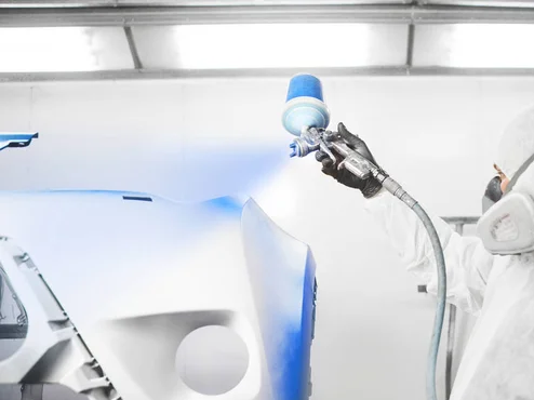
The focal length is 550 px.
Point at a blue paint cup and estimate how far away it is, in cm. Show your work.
Pixel: (305, 105)
Endpoints: (301, 134), (307, 75)
Size in pixels = √((307 − 301)² + (134 − 75)²) = 59 px
True size ≈ 12.0 cm
Distance = focal length × true size ÷ size in pixels = 550 × 12.0 ÷ 59 = 111.9 cm
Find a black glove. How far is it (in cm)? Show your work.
Pixel: (345, 174)
Endpoints: (338, 123), (371, 196)
Size in pixels = √((371 − 338)² + (196 − 123)²) = 80 px
True size ≈ 16.7 cm
Distance = focal length × true size ÷ size in pixels = 550 × 16.7 ÷ 80 = 114.8 cm
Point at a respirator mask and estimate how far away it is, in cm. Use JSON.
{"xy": [520, 208], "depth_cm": 85.0}
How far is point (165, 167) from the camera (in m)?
1.613
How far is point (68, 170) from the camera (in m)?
1.604
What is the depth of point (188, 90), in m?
1.674
